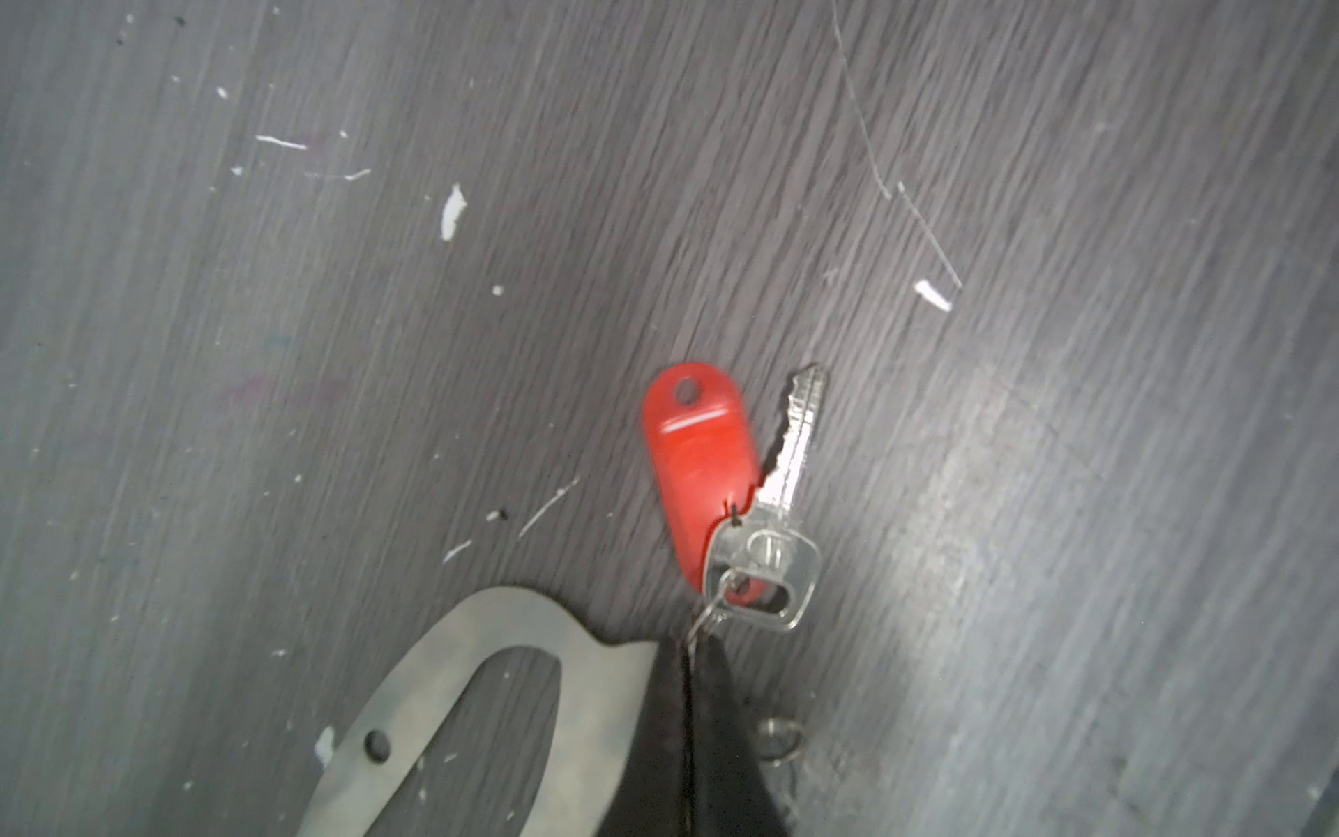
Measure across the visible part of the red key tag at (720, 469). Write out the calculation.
Physical size: about 2.2 cm
Opposite edges: (659, 486), (758, 460)
Size in the image = sqrt((758 - 659)^2 + (486 - 460)^2) = 102 px
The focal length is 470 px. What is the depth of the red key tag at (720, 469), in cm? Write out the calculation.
Depth = focal length * physical size / size in the image = 470 * 2.2 / 102 = 10.1 cm
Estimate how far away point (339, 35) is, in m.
0.124
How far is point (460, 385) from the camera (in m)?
0.118
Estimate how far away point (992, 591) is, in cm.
9.6
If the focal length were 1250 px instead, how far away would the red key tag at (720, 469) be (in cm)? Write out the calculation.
Depth = focal length * physical size / size in the image = 1250 * 2.2 / 102 = 27.0 cm
